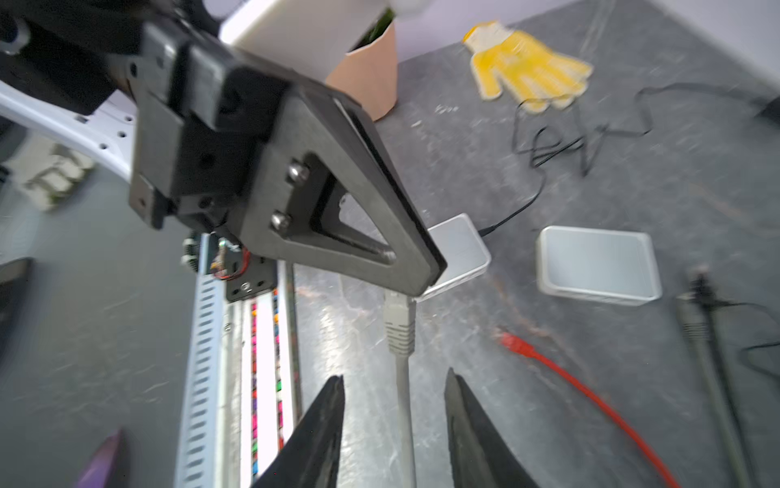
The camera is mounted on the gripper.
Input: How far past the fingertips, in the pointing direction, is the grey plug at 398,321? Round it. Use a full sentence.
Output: The grey plug at 398,321 lies ahead of the gripper tips, along the gripper axis, by 3 centimeters.
